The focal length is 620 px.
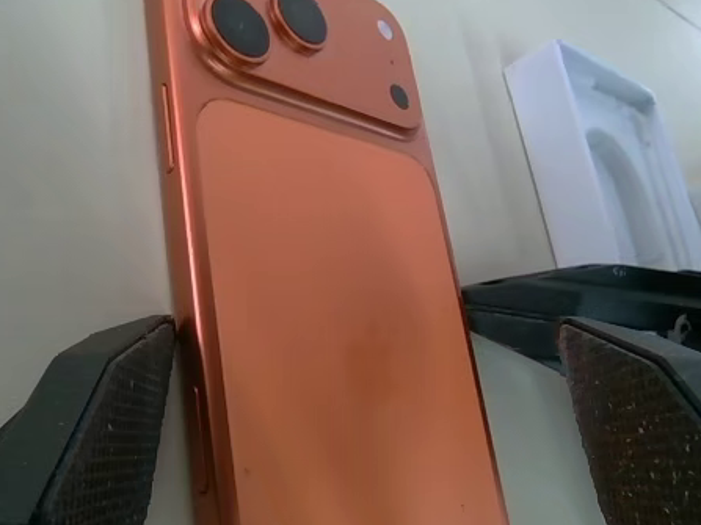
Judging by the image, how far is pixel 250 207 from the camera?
108 millimetres

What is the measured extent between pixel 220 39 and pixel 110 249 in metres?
0.04

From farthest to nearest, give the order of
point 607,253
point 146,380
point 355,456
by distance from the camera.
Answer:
point 607,253, point 355,456, point 146,380

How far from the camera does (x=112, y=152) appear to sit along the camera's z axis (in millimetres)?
102

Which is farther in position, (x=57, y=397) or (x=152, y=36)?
(x=152, y=36)

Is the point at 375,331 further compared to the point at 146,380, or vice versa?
the point at 375,331

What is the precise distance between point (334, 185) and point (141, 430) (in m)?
0.06

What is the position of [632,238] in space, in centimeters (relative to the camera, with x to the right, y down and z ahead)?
(11.2, -0.9, 25.5)

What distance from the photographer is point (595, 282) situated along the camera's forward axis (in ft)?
0.51

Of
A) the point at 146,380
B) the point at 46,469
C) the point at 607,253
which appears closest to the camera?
the point at 46,469

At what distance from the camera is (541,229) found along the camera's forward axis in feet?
0.70

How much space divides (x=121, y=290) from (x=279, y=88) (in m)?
0.05

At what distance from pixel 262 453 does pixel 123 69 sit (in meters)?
0.07

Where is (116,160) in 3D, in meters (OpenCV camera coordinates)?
(-0.039, -0.017, 0.102)

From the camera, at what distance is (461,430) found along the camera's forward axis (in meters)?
0.13

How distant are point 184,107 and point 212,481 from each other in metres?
0.06

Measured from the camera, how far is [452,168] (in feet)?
0.60

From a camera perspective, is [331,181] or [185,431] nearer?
[185,431]

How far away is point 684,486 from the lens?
69mm

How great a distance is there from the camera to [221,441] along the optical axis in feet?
0.30

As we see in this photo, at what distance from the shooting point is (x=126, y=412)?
7.5cm

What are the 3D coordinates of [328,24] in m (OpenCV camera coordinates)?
(-0.005, -0.053, 0.139)

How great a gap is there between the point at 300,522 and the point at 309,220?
2.12 inches
